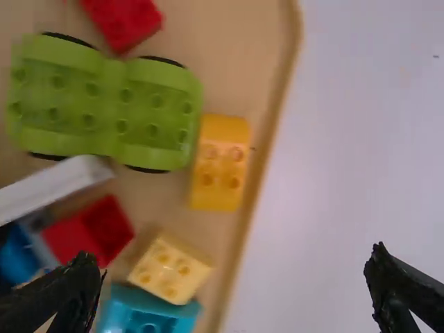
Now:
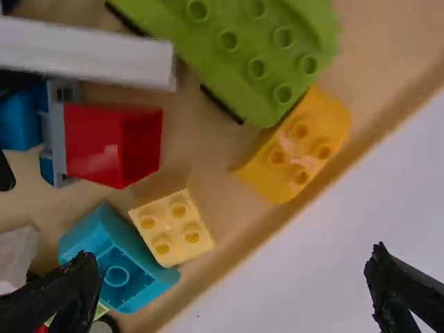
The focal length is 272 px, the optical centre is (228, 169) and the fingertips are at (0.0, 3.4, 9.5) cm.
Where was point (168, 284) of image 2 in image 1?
[192, 316]
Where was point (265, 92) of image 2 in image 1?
[167, 143]
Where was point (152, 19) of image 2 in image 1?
[62, 147]
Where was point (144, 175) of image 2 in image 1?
[124, 246]
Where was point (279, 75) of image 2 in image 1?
[169, 126]
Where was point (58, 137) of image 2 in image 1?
[48, 255]
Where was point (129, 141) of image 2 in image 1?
[97, 230]
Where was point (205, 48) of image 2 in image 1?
[109, 141]
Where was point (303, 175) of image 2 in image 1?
[234, 180]
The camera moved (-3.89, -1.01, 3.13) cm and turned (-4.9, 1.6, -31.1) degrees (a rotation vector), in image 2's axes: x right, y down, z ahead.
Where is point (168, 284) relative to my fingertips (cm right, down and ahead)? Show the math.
In image 1: (192, 316)
Lens distortion: small
Without the rotation = (192, 316) rotated by (4.9, -1.6, 31.1) degrees = (123, 249)
Disparity in x = 123 - 168 = -45 px
Pixels from centre = 123 - 228 = -105 px
Depth = (focal length * move right - pixels from centre * move ahead) / disparity = (272 * (-3.89) - (-105) * 3.13) / (-45) = (-1058.08 - (-328.65)) / (-45) = -729.43 / (-45) = 16.2 cm
Right of the camera = (x - centre x) * depth / focal length = (168 - 228) * 16.2 / 272 = -3.6 cm
Down from the camera = (y - centre y) * depth / focal length = (284 - 169) * 16.2 / 272 = 6.8 cm
From the fingertips = (right, down, depth) - fingertips = (-3.6, 6.8, 16.2) - (0.0, 3.4, 9.5) = (-3.6, 3.4, 6.7) cm
Between the fingers? no
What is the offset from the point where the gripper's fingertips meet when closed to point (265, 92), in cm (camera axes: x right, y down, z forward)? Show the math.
In image 1: (167, 143)
Lens distortion: small
Without the rotation = (167, 143) rotated by (4.9, -1.6, 31.1) degrees = (187, 90)
Disparity in x = 187 - 265 = -78 px
Pixels from centre = 187 - 228 = -41 px
Depth = (focal length * move right - pixels from centre * move ahead) / disparity = (272 * (-3.89) - (-41) * 3.13) / (-78) = (-1058.08 - (-128.33)) / (-78) = -929.75 / (-78) = 11.9 cm
Right of the camera = (x - centre x) * depth / focal length = (265 - 228) * 11.9 / 272 = 1.6 cm
Down from the camera = (y - centre y) * depth / focal length = (92 - 169) * 11.9 / 272 = -3.4 cm
From the fingertips = (right, down, depth) - fingertips = (1.6, -3.4, 11.9) - (0.0, 3.4, 9.5) = (1.6, -6.8, 2.4) cm
Between the fingers? no
